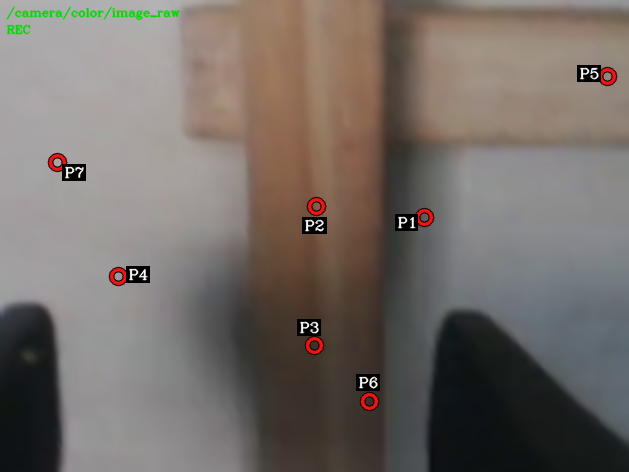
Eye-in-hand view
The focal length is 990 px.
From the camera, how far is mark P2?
127 mm
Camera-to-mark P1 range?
150 mm
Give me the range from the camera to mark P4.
153 mm
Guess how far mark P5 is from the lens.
137 mm
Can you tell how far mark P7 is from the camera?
147 mm
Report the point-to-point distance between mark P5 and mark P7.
79 mm
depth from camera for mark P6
137 mm
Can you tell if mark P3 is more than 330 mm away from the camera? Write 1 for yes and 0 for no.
0
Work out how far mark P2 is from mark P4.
41 mm
